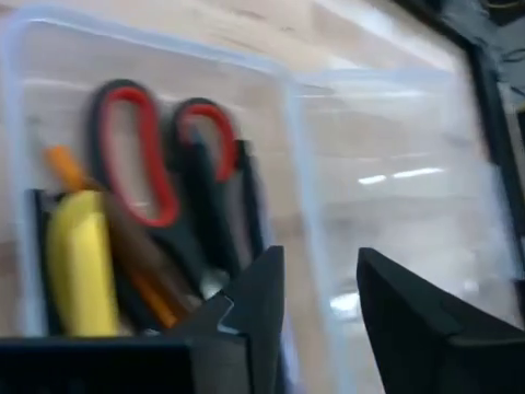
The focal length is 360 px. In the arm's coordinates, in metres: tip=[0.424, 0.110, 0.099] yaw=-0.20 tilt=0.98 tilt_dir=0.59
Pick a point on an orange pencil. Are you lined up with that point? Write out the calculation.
Orange pencil: pixel (67, 169)
Where the gripper would land if it went straight down: (191, 276)
Offset right in the image ≈ -0.053 m
Offset up in the image ≈ 0.039 m
Image right, in the arm's axes = (cos(yaw), sin(yaw)) = (cos(-0.20), sin(-0.20)) = (0.980, -0.199)
Image up, in the arm's axes = (-sin(yaw), cos(yaw)) = (0.199, 0.980)
Move = offset right × image right + offset up × image up = -0.053 × (0.980, -0.199) + 0.039 × (0.199, 0.980) = (-0.044, 0.049) m
Goal = tip + move = (0.424, 0.110) + (-0.044, 0.049) = (0.380, 0.159) m
Length of the move = √((-0.044)² + 0.049²) = 0.066 m
Lined up (within 0.02 m)? 0.066 ≥ 0.02, so no
